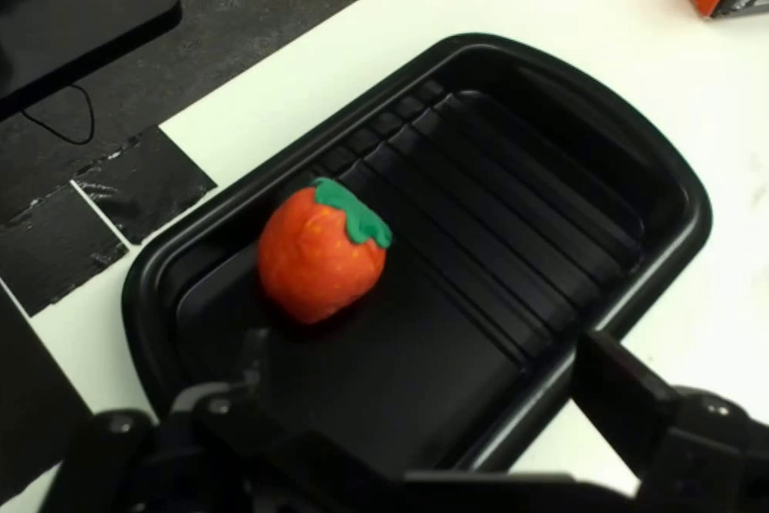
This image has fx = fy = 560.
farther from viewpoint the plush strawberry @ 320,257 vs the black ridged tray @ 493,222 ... The black ridged tray.
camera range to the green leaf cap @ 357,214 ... 21.4 centimetres.
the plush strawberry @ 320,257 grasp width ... 4.8 centimetres.
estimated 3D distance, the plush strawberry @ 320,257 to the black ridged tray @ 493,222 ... 10.5 centimetres.
